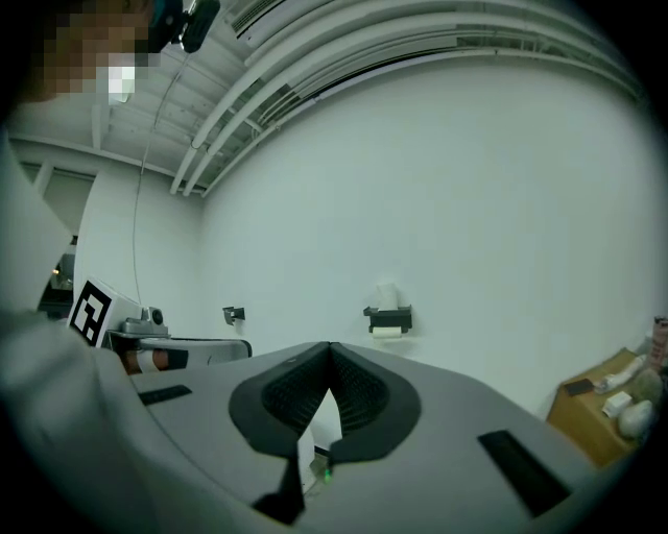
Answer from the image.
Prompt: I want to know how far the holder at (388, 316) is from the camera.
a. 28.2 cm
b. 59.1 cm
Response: b.

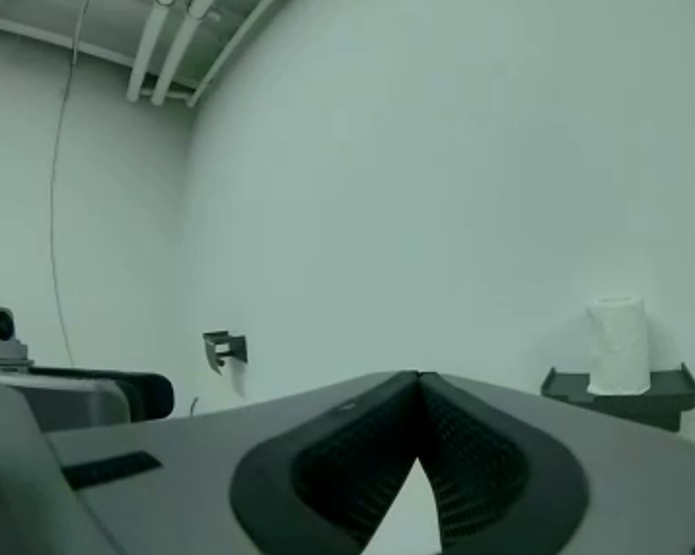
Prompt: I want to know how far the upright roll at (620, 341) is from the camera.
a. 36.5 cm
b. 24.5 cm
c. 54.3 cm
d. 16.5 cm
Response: b.

